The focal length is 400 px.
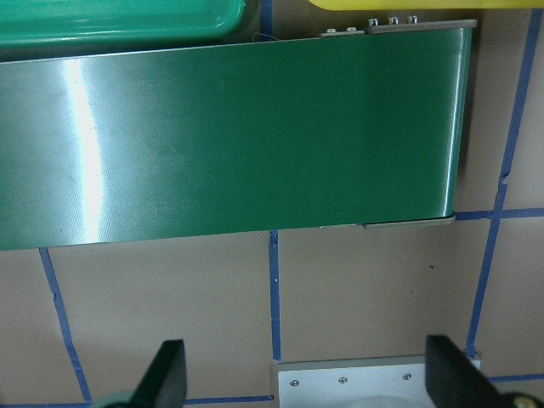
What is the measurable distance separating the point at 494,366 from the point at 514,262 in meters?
0.16

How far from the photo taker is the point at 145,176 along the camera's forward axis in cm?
31.8

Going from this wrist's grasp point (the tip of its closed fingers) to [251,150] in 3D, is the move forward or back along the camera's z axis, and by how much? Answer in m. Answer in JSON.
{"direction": "forward", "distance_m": 0.153}

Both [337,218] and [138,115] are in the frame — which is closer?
[138,115]

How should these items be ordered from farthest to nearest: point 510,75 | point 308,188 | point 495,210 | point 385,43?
point 495,210, point 510,75, point 308,188, point 385,43

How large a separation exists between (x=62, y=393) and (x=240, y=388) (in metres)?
0.23

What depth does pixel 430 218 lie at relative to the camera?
0.34 m

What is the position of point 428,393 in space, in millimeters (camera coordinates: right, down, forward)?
(57, 69, 144)

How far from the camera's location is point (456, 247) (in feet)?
1.42

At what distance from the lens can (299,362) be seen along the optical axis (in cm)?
49.0

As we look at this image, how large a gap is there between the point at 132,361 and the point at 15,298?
150 mm

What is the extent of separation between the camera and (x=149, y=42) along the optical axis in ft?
1.07

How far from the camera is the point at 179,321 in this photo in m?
0.46

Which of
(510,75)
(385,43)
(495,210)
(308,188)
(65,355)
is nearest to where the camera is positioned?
(385,43)

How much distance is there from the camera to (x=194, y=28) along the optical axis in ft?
1.04

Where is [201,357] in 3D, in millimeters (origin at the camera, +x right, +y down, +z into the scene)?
(-87, 187, 481)

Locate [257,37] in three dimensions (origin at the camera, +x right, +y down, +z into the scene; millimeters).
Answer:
(-14, -145, 344)

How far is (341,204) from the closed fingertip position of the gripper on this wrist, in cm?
18.6

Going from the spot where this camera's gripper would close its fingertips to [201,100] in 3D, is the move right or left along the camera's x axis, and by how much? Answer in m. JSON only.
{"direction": "left", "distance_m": 0.066}

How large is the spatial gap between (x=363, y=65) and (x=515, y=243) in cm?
28.4

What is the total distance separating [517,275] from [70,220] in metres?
0.47

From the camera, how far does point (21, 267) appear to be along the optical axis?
16.73 inches

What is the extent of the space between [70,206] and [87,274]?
0.13 meters

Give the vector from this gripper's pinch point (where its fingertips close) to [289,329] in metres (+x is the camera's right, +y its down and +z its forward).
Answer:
(0.007, 0.091, 0.308)

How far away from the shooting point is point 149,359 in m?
0.48

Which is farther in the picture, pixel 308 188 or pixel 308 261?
pixel 308 261

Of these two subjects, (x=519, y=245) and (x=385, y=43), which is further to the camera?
(x=519, y=245)
